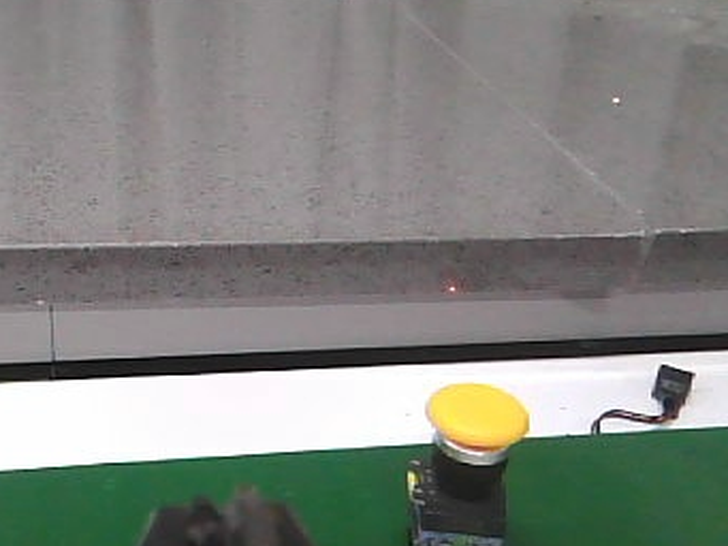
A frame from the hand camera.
Measured across, the yellow button comes to 40 millimeters.
